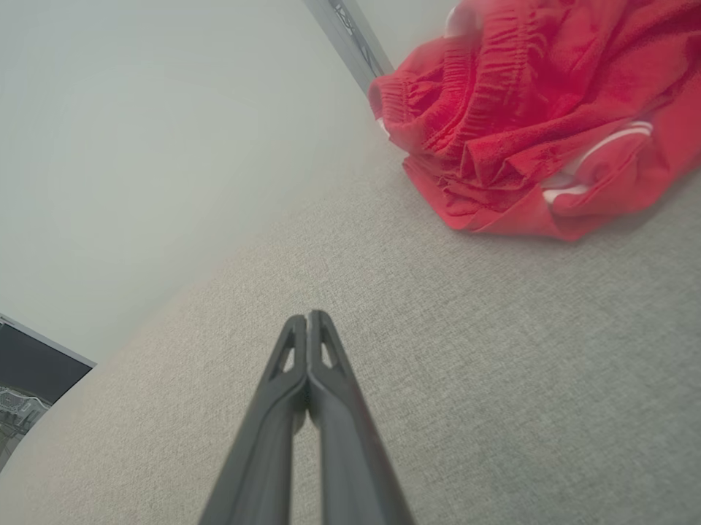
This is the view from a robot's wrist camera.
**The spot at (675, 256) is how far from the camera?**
The camera is 15.0 cm from the spot at (675, 256).

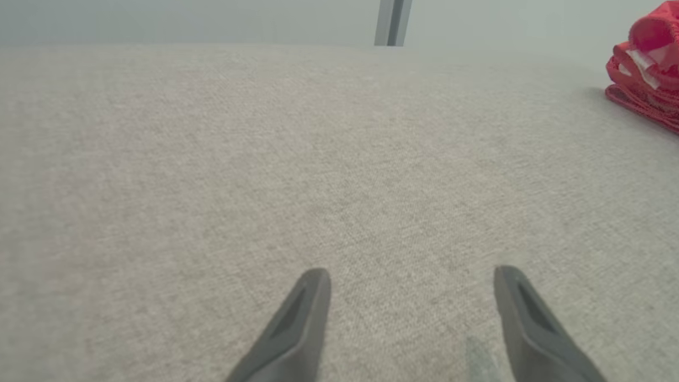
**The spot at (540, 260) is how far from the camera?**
The camera is 14.2 cm from the spot at (540, 260).

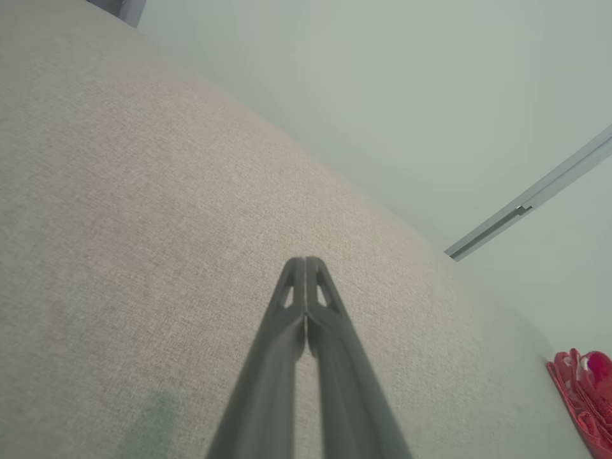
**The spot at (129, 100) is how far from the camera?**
The camera is 26.5 cm from the spot at (129, 100).

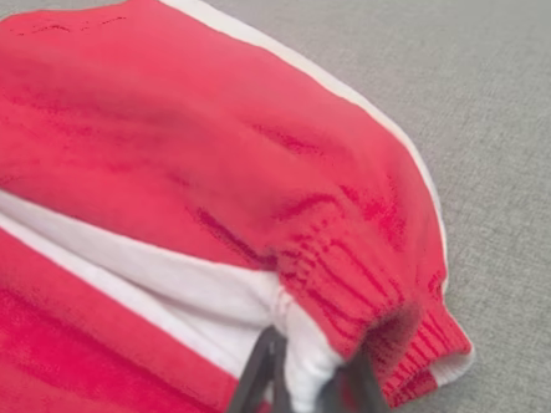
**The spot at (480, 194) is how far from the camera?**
The camera is 22.0 cm from the spot at (480, 194).

